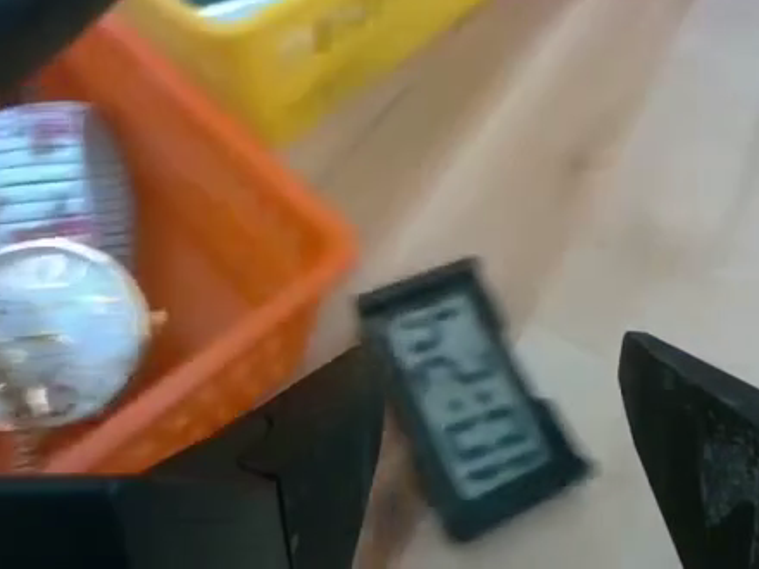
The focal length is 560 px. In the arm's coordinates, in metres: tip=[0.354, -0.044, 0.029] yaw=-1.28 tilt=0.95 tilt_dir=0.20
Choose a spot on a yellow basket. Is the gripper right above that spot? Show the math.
Yellow basket: at (280, 62)
Where the gripper would land: (487, 413)
Gap right in the image: about -0.059 m
Gap up in the image: about 0.085 m
Image right, in the arm's axes = (cos(yaw), sin(yaw)) = (cos(-1.28), sin(-1.28)) = (0.287, -0.958)
Image up, in the arm's axes = (-sin(yaw), cos(yaw)) = (0.958, 0.287)
Move = gap right * image right + gap up * image up = -0.059 * (0.287, -0.958) + 0.085 * (0.958, 0.287) = (0.064, 0.081) m
Goal = tip + move = (0.354, -0.044) + (0.064, 0.081) = (0.418, 0.037) m
Distance to move = sqrt(0.064^2 + 0.081^2) = 0.103 m
Lined up (within 0.02 m)? 0.103 >= 0.02, so no
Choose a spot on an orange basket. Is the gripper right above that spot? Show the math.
Orange basket: at (245, 249)
Where the gripper would land: (487, 413)
Gap right in the image: about -0.060 m
Gap up in the image: about 0.031 m
Image right, in the arm's axes = (cos(yaw), sin(yaw)) = (cos(-1.28), sin(-1.28)) = (0.287, -0.958)
Image up, in the arm's axes = (-sin(yaw), cos(yaw)) = (0.958, 0.287)
Move = gap right * image right + gap up * image up = -0.060 * (0.287, -0.958) + 0.031 * (0.958, 0.287) = (0.012, 0.066) m
Goal = tip + move = (0.354, -0.044) + (0.012, 0.066) = (0.366, 0.022) m
Distance to move = sqrt(0.012^2 + 0.066^2) = 0.067 m
Lined up (within 0.02 m)? 0.067 >= 0.02, so no
